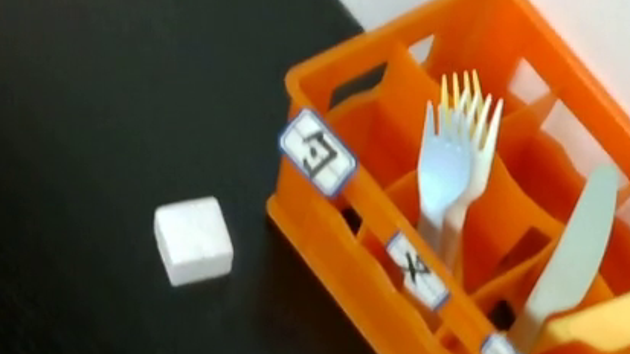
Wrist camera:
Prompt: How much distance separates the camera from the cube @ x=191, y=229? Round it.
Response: 49cm

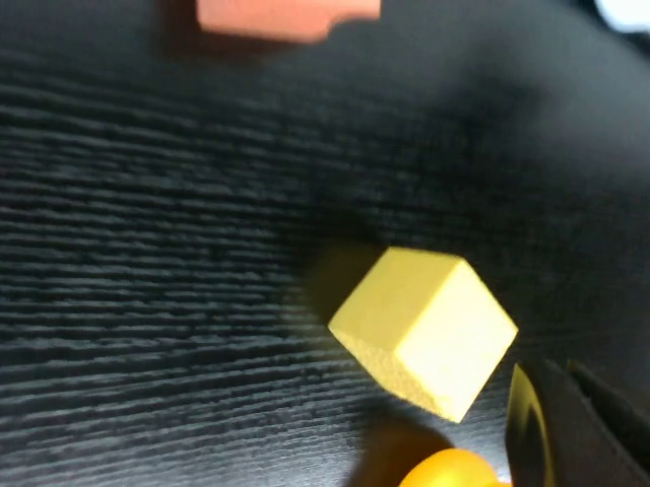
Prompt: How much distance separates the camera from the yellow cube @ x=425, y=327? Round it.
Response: 18cm

